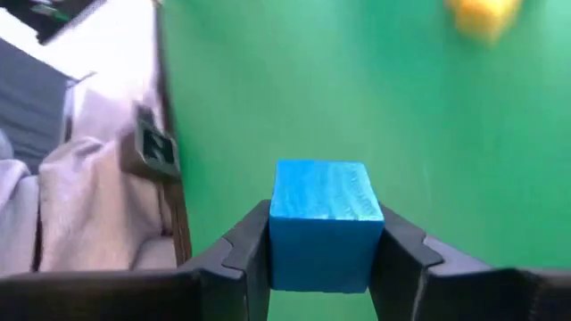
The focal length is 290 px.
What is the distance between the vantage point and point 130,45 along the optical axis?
42.8 cm

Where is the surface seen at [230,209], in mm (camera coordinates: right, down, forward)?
(-52, 42, 253)

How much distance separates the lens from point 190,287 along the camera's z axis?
0.036 m

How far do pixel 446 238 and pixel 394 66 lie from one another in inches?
5.50

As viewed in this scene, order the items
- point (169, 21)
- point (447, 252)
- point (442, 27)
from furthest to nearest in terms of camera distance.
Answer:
point (169, 21) → point (442, 27) → point (447, 252)

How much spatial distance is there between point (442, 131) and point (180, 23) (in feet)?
1.186

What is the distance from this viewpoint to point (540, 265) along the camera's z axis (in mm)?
158

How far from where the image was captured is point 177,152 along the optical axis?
11.55 inches

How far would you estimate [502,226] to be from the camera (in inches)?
6.71

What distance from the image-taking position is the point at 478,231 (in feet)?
0.572

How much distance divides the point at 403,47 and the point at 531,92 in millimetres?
96

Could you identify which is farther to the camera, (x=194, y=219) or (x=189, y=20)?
(x=189, y=20)

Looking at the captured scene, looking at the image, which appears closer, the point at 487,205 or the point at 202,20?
the point at 487,205

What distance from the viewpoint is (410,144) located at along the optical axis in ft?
0.690

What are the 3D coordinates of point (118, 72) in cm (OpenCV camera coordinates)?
(-24.8, -12.8, 41.4)

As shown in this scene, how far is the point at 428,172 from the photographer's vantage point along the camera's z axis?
19.8 centimetres

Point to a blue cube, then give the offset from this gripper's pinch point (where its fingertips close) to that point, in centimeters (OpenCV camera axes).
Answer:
(322, 222), offset (-0.2, -0.3, -3.4)

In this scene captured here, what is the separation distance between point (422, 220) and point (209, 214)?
175 mm
